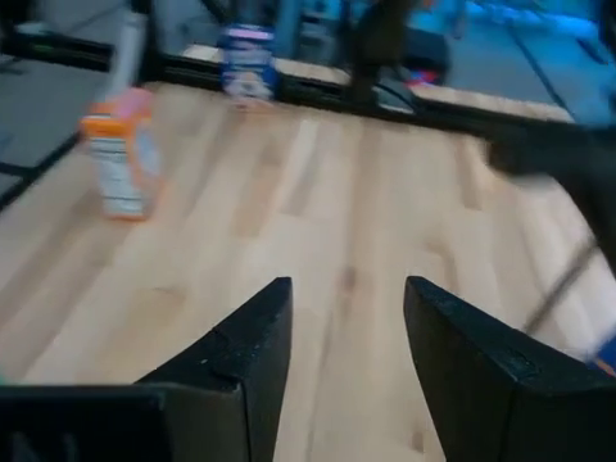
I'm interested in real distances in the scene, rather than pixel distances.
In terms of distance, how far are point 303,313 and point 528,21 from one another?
511.7 centimetres

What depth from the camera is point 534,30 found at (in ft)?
14.005

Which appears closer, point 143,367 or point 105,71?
point 143,367

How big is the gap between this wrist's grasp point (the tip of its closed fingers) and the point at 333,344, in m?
0.278

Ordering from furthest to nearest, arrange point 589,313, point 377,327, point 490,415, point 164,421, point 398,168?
1. point 398,168
2. point 589,313
3. point 377,327
4. point 490,415
5. point 164,421

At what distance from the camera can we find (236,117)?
0.660m

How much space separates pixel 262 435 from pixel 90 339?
335 millimetres

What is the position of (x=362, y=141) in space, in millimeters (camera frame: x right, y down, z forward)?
(84, -136, 640)

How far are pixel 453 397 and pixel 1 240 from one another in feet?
1.576

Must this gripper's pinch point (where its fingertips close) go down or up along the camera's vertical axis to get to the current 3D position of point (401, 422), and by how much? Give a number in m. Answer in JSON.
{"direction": "down", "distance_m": 0.132}

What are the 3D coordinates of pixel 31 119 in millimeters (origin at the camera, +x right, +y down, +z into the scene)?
(-1451, -583, 2218)

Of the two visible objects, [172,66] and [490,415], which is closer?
[490,415]

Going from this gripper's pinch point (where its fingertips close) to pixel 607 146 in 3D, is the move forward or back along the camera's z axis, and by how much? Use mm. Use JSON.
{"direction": "forward", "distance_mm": 70}

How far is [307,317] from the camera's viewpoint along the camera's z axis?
1.287 feet

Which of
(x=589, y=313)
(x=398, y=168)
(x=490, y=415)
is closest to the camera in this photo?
(x=490, y=415)

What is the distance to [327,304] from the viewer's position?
0.405m

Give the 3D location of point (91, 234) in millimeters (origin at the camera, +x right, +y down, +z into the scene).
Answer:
(-225, 3, 441)

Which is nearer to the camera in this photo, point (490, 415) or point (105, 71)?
point (490, 415)

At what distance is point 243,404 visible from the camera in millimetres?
60

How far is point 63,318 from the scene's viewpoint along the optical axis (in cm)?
36.5

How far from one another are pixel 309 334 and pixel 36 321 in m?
0.235

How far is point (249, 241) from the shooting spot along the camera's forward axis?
1.499 feet

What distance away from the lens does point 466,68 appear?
3237 mm

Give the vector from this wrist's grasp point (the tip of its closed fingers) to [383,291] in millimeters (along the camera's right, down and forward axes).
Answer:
(63, 43, 315)

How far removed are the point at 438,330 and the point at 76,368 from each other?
1.112 ft

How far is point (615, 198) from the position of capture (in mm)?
191

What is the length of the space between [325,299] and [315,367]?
74mm
